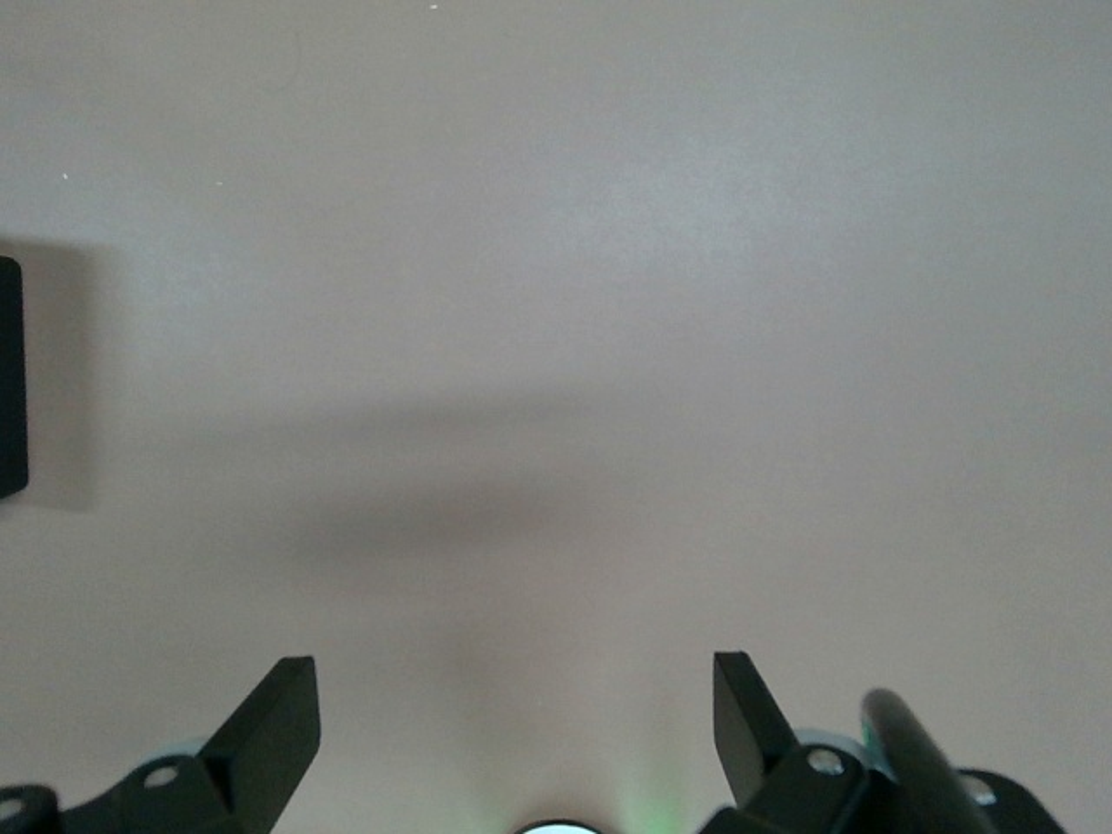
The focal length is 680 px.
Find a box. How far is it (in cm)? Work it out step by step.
Location: (9, 372)
Edges: (14, 259), (14, 492)
Size in the image = 492 - 259 = 233 px
True size ~ 21.9 cm
Depth = focal length * true size / size in the image = 680 * 21.9 / 233 = 63.9 cm
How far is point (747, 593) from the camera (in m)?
0.644
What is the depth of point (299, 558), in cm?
66.0
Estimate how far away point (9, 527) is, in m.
0.669
